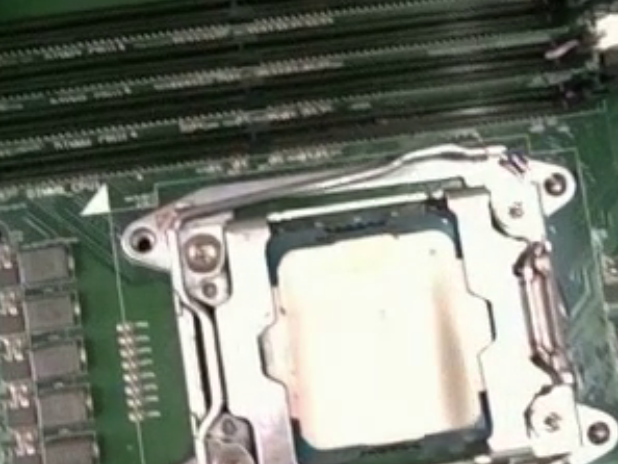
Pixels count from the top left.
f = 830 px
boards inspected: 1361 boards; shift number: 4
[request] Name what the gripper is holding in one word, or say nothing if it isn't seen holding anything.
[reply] Nothing
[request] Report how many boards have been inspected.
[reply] 1361 boards
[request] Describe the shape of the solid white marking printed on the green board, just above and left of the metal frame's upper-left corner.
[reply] The marking is a solid white triangle.
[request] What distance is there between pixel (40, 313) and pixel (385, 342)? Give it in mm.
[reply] 74mm
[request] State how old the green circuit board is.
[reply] The photo can't show the board's age, so I can't tell.
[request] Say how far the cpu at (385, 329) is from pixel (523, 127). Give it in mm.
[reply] 58mm
